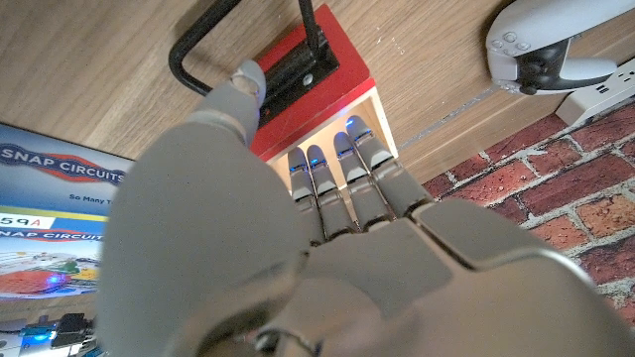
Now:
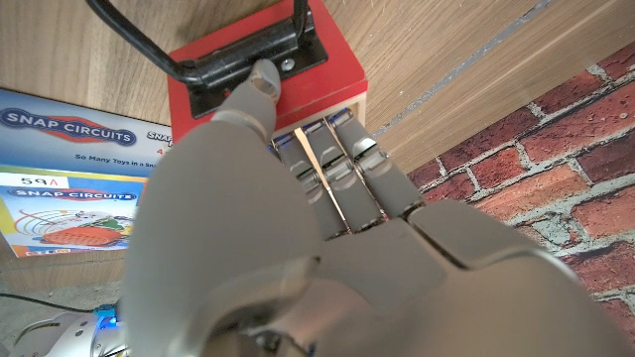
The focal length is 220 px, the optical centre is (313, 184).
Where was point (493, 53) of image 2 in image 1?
[422, 137]
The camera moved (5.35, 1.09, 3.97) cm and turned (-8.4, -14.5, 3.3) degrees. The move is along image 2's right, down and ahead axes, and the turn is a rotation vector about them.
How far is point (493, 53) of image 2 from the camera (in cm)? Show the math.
Same point in image 1: (422, 137)
Lens distortion: small, but non-square pixels can throw off triangulation
Estimated depth ≈ 29.7 cm
